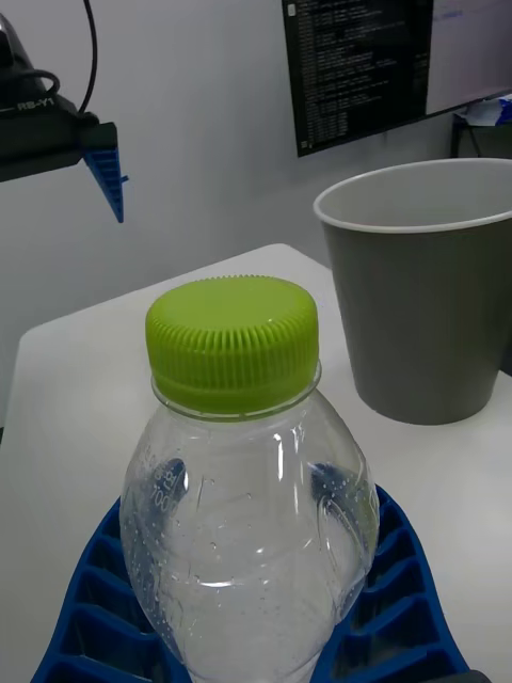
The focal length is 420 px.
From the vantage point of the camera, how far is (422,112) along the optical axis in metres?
1.594

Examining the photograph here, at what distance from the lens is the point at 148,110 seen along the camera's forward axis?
1496mm

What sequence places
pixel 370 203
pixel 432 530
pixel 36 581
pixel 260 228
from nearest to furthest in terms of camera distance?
pixel 432 530
pixel 36 581
pixel 370 203
pixel 260 228

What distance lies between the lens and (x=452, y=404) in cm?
42.6

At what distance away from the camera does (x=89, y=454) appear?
51.6 cm

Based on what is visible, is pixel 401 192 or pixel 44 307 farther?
pixel 44 307

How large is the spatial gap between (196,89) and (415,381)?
153.2cm

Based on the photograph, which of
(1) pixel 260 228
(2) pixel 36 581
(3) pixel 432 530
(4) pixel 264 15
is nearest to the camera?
(3) pixel 432 530

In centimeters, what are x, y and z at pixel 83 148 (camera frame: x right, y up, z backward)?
(-15.7, 18.4, -38.8)

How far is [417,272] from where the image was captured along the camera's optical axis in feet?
1.098

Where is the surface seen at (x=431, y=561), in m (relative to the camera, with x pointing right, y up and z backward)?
(0.144, -0.173, -0.332)

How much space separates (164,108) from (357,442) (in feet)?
4.932

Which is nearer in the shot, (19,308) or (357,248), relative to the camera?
(357,248)

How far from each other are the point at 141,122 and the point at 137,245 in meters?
0.451

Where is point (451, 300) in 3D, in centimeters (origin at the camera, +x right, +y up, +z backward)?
(16.4, 3.7, -34.3)

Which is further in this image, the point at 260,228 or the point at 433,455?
the point at 260,228

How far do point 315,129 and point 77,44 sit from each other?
81.6cm

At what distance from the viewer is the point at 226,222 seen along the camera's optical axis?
1.806 m

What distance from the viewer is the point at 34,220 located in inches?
58.58

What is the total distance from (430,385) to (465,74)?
1.734 m

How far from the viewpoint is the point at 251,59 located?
1565mm

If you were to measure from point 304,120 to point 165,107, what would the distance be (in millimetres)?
515

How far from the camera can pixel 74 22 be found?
130.3 centimetres
